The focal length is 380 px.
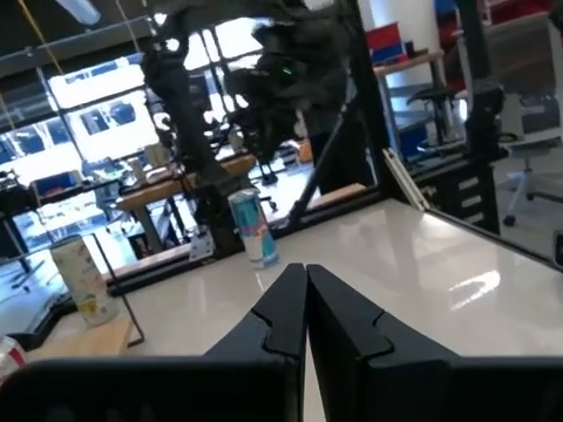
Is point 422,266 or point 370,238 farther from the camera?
point 370,238

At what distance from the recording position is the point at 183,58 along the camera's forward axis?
678 millimetres

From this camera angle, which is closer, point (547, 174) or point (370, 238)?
point (370, 238)

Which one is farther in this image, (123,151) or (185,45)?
(123,151)

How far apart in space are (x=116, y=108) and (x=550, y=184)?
373.1 centimetres

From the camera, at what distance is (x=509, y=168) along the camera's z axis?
2.895m

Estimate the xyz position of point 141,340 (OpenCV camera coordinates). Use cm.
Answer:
(-21.0, 19.4, 55.8)

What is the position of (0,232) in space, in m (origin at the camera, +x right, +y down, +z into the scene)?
(-2.536, 0.196, 3.311)

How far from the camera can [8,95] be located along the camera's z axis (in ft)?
11.641

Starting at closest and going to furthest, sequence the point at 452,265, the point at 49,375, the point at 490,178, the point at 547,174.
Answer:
the point at 49,375
the point at 452,265
the point at 490,178
the point at 547,174

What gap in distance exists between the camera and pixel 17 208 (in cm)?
330.9

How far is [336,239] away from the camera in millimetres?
702

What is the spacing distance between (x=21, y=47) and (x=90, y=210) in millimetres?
1703

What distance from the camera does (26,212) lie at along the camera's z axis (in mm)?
3328

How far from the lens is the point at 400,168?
2.597ft

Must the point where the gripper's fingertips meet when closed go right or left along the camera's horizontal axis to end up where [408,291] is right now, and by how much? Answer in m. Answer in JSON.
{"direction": "right", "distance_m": 0.156}

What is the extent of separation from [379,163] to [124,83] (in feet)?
12.006

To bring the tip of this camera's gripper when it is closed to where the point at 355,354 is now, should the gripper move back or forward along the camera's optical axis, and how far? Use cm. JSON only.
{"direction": "back", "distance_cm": 4.8}

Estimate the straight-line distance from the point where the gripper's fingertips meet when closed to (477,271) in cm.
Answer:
45.7

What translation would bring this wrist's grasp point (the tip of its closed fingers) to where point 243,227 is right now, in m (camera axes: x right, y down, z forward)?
(-0.073, 0.010, 0.553)

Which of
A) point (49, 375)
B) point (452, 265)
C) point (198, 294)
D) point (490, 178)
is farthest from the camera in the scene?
point (490, 178)

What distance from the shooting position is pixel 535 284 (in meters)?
0.437

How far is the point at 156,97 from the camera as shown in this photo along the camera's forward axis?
0.686 m

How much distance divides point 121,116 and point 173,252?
11.024 ft

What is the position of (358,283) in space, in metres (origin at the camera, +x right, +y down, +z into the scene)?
(0.109, 0.103, 0.542)

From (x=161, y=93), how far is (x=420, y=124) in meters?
3.498

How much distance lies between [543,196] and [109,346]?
9.208 feet
